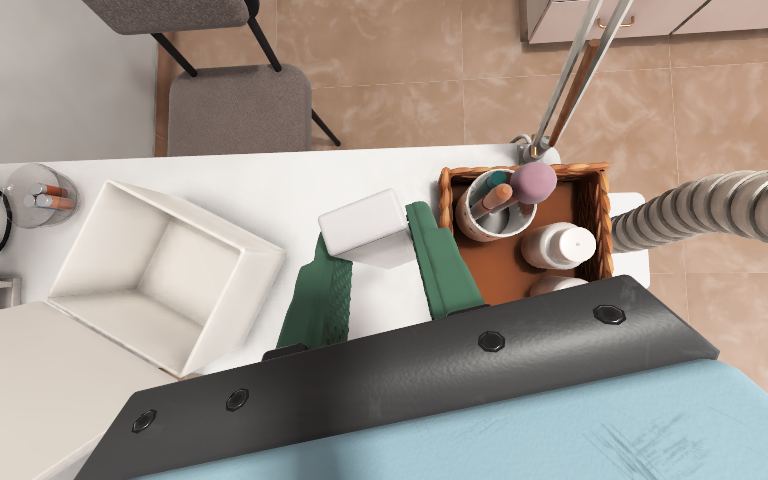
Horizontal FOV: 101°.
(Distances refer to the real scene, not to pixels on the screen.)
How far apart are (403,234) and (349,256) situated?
0.023 metres

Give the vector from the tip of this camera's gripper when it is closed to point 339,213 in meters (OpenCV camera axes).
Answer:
(-0.013, -0.005, -0.041)

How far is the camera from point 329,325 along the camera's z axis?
0.096 meters

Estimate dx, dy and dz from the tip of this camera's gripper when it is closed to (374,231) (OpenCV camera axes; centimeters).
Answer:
(0.0, 0.1, -4.4)

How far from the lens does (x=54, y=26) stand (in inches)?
37.75

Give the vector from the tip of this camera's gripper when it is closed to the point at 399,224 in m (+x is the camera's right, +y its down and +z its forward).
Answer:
(0.008, -0.001, -0.044)

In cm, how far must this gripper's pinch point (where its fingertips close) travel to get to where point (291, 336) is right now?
7.3

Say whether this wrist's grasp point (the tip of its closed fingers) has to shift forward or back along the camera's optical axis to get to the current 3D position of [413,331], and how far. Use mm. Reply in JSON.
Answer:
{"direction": "back", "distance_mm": 88}

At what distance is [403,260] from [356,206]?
0.127 metres

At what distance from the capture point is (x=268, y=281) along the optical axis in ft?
1.521

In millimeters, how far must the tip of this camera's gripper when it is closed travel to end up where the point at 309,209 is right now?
358

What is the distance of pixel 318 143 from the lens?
1338 mm

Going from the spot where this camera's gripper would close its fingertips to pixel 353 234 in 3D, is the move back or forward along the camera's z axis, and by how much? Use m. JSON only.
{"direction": "back", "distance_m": 0.043}

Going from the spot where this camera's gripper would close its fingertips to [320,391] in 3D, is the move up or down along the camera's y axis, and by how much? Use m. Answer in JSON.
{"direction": "down", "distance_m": 0.032}

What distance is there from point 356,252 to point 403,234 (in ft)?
0.063

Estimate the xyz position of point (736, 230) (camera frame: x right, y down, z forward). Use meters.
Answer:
(0.413, -0.011, 0.370)

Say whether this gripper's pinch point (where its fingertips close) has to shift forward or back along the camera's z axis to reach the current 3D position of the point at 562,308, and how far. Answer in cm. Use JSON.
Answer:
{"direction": "back", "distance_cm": 9.4}

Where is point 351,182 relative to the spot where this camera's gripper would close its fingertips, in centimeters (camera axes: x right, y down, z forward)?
(-4.7, -8.5, 33.4)

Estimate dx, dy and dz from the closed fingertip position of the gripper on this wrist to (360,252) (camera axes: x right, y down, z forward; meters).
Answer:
(-0.006, 0.009, -0.029)

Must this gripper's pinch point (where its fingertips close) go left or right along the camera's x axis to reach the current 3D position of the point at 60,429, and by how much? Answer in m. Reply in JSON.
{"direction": "left", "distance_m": 0.264}
